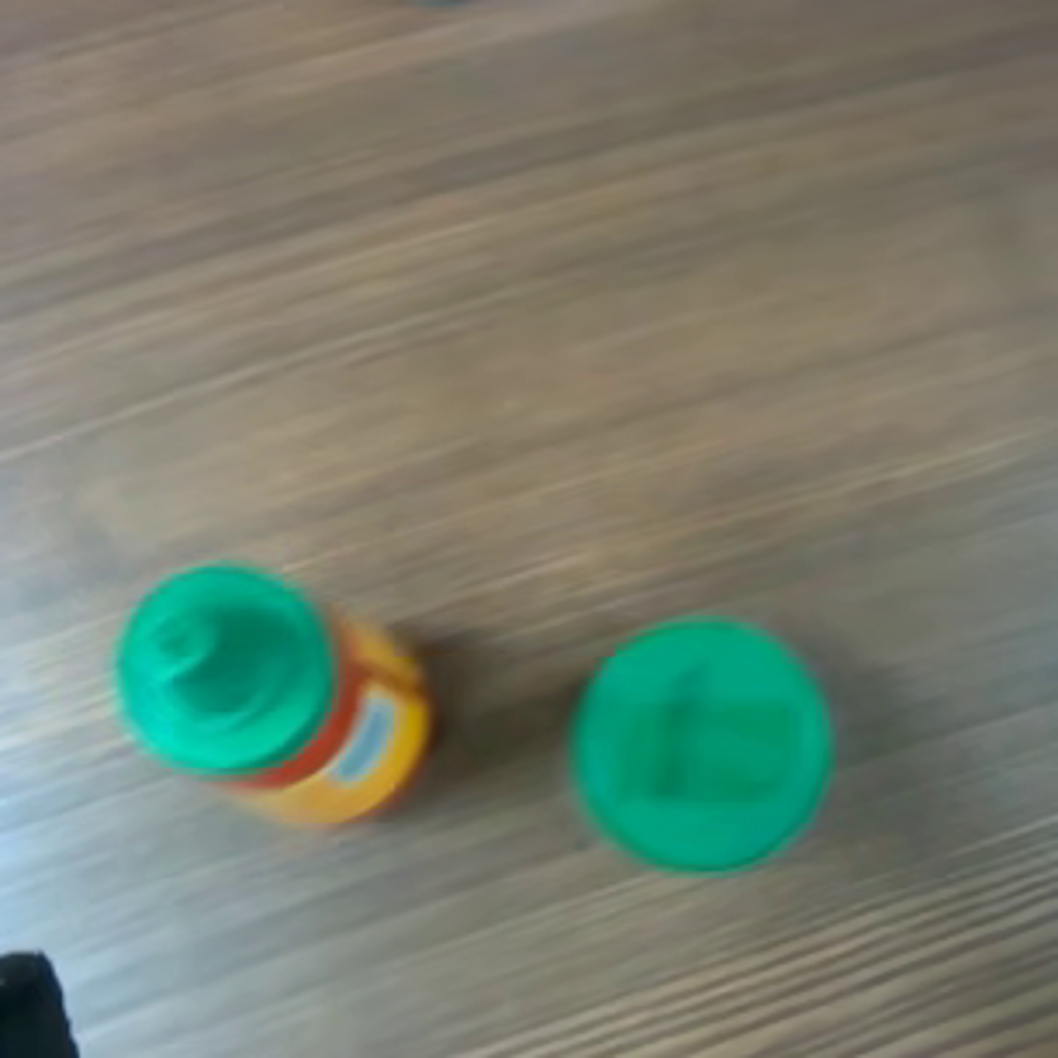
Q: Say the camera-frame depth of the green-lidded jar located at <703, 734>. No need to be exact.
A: Approx. 286 mm
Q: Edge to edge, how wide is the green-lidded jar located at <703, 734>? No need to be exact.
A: Approx. 65 mm
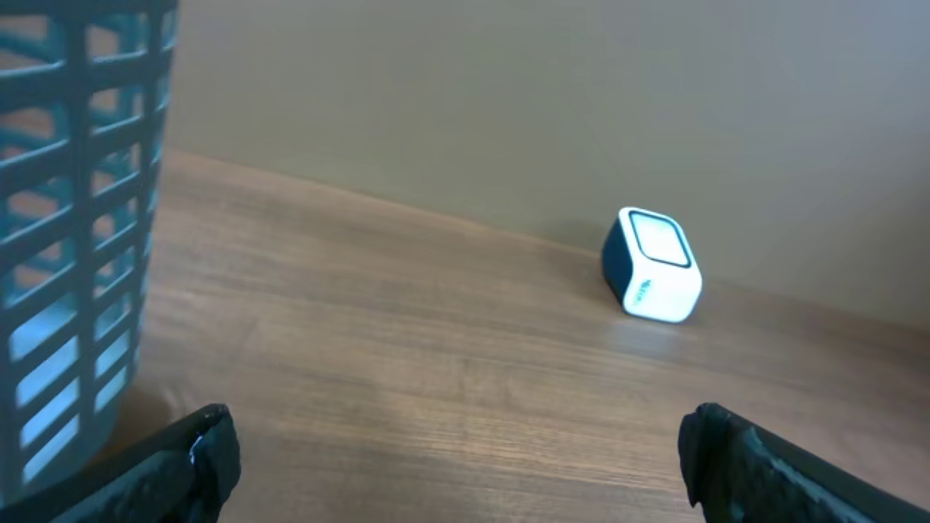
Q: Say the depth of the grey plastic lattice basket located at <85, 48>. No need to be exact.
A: Approx. 138 mm
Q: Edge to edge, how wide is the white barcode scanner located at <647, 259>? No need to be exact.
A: Approx. 120 mm
